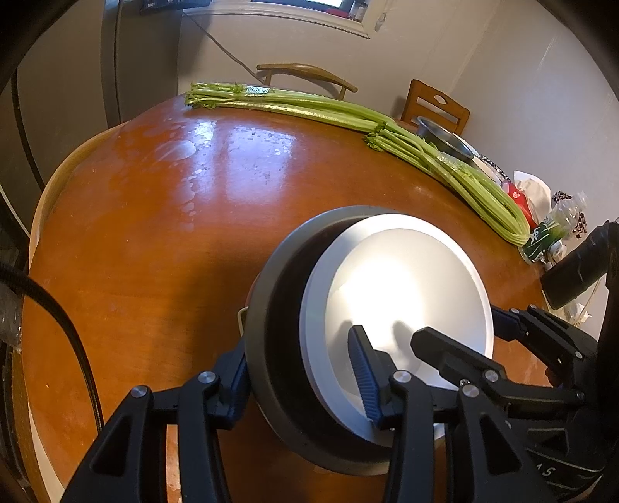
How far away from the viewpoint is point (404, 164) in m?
0.387

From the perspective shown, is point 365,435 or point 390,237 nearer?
point 365,435

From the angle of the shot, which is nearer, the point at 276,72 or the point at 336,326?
the point at 336,326

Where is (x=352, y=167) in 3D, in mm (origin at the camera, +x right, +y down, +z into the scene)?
(67, -152, 325)

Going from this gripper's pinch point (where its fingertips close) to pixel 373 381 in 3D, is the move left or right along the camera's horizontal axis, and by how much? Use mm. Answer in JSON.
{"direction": "right", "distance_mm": 25}

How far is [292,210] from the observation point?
244 millimetres

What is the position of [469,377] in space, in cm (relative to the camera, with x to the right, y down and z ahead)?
(7.1, 4.7, 7.8)

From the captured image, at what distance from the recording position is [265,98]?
13.39 inches

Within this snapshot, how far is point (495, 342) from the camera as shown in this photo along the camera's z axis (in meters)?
0.227

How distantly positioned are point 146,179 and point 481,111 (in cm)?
146.7

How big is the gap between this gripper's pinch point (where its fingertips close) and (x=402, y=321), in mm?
61

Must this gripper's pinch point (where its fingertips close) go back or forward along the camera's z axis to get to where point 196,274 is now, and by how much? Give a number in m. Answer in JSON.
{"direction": "forward", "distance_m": 0.049}

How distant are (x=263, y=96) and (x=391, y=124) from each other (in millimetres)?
249

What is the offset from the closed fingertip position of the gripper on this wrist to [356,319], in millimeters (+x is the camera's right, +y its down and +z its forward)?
(30, -6, 5)

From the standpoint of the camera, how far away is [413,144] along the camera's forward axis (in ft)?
1.203

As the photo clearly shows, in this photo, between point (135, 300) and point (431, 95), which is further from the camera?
point (431, 95)

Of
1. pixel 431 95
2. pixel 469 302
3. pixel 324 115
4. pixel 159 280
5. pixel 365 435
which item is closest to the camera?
pixel 365 435

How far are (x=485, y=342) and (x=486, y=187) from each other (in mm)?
426

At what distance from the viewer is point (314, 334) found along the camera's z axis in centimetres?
8.1

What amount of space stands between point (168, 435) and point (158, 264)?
0.450ft

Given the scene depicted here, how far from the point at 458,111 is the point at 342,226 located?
55.02 inches

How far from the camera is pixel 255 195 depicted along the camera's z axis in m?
0.242

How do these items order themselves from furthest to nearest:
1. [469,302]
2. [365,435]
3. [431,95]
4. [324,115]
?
1. [431,95]
2. [324,115]
3. [469,302]
4. [365,435]

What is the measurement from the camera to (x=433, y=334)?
102mm

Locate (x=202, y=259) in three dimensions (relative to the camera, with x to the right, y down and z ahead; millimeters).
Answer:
(-89, -9, 189)

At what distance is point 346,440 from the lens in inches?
3.21

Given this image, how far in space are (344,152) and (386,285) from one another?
0.934ft
